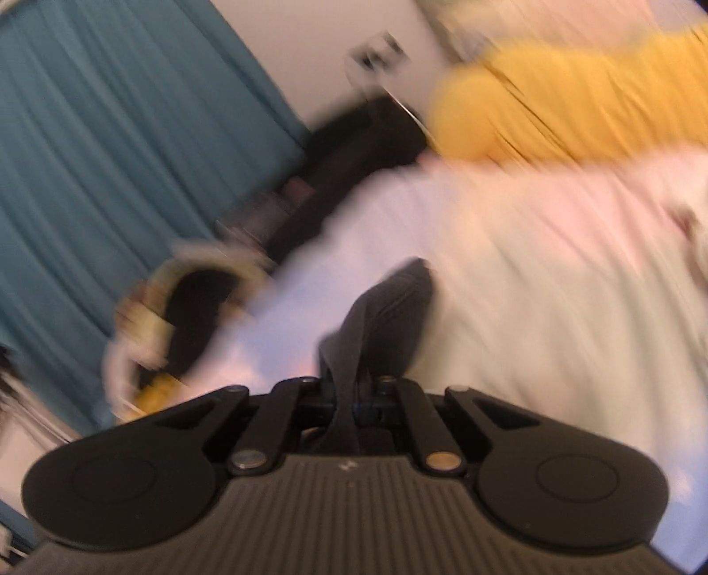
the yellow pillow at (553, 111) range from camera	345mm.
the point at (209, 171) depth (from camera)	1291mm.
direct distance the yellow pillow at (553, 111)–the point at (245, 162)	1328mm.
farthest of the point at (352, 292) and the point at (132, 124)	The point at (132, 124).
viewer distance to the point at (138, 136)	1046mm.
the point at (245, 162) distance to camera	1385mm.
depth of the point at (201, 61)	1147mm.
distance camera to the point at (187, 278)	933mm.
